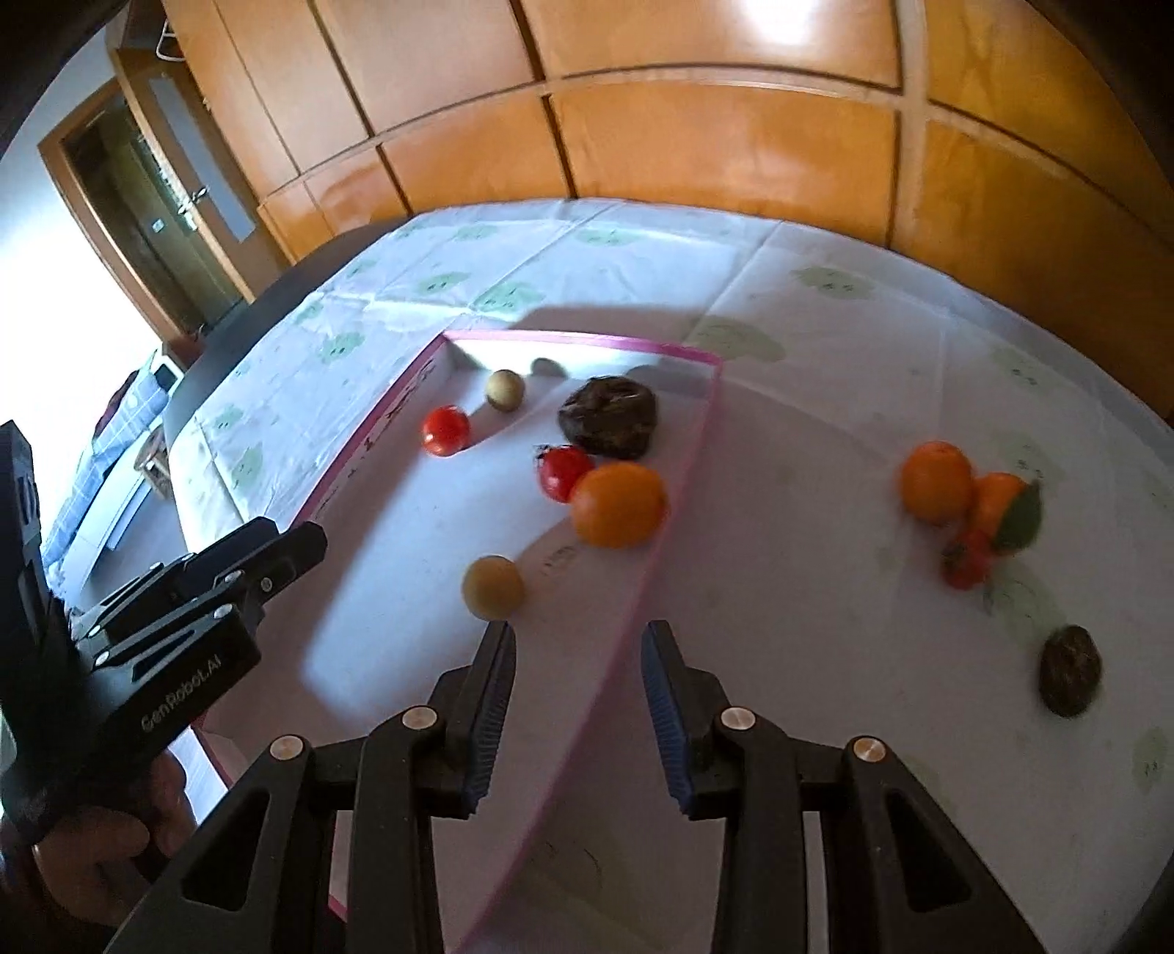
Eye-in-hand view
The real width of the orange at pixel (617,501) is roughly 39 millimetres.
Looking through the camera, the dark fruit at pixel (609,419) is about 203 millimetres away.
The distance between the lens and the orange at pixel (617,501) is 176 millimetres.
